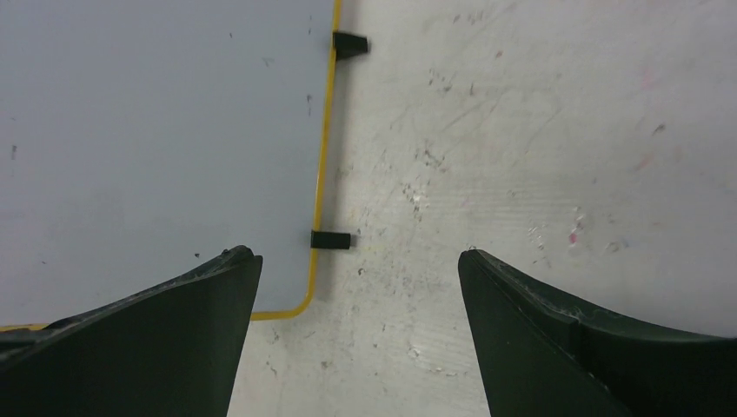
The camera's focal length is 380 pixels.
the point at (564, 42) z distance from camera:
23.5 centimeters
closer: the point at (180, 359) or the point at (527, 90):
the point at (180, 359)
the point at (618, 125) camera range:
21.6 centimeters
camera range to the point at (527, 43):
24.7 centimeters
the point at (448, 366) camera depth:
25.1 centimeters
distance from camera to the point at (601, 23):
22.5 centimeters
the point at (527, 43) / the point at (564, 42) distance:
2.2 centimeters
